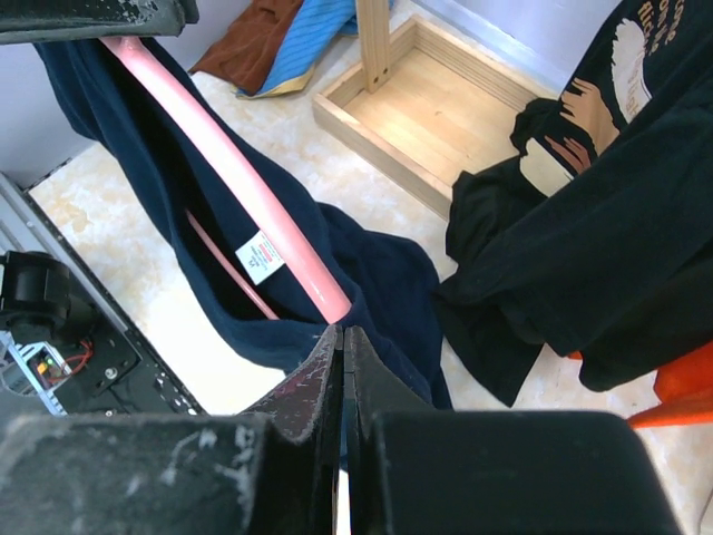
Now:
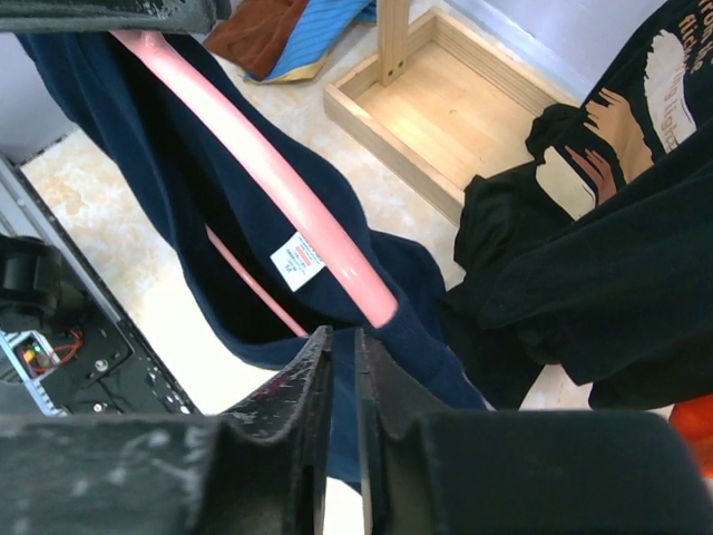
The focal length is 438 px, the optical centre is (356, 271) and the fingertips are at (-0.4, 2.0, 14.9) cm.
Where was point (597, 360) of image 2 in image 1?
[575, 329]
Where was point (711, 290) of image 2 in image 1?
[658, 242]
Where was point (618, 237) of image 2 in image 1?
[573, 202]
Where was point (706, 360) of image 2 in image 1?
[674, 319]
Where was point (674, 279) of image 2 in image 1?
[625, 235]
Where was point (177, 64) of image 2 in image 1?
[152, 65]
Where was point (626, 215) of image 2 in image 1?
[579, 182]
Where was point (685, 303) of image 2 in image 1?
[640, 259]
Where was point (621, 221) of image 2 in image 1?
[575, 188]
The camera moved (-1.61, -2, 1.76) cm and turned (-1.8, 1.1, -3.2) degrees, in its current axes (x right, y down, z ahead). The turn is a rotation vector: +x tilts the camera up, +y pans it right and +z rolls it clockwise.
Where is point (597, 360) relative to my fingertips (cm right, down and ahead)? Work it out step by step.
Match in image 1: (575, 329)
Lens distortion: small
With the camera's turn undone = (575, 329) rotated by (1.8, -1.1, 3.2) degrees = (561, 326)
Parallax in x = 561 − 597 = -36 px
Pixels from centre = 561 − 356 = 205 px
Depth = (focal length × move right − pixels from centre × move ahead) ÷ parallax = (438 × (-1.61) − 205 × 1.76) ÷ (-36) = (-705.18 − 360.8) ÷ (-36) = -1065.98 ÷ (-36) = 29.6 cm
Right of the camera ≈ 16.5 cm
Down from the camera ≈ 6.1 cm
From the fingertips = (right, down, depth) − fingertips = (16.5, 6.1, 29.6) − (-0.4, 2.0, 14.9) = (16.9, 4.1, 14.7) cm
Between the fingers? no
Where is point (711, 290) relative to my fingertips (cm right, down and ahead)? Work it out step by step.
Match in image 1: (658, 242)
Lens distortion: small
With the camera's turn undone = (658, 242) rotated by (1.8, -1.1, 3.2) degrees = (648, 245)
Parallax in x = 648 − 711 = -63 px
Pixels from centre = 648 − 356 = 292 px
Depth = (focal length × move right − pixels from centre × move ahead) ÷ parallax = (438 × (-1.61) − 292 × 1.76) ÷ (-63) = (-705.18 − 513.92) ÷ (-63) = -1219.1 ÷ (-63) = 19.4 cm
Right of the camera ≈ 16.0 cm
Down from the camera ≈ 0.9 cm
From the fingertips = (right, down, depth) − fingertips = (16.0, 0.9, 19.4) − (-0.4, 2.0, 14.9) = (16.4, -1.1, 4.5) cm
Between the fingers? no
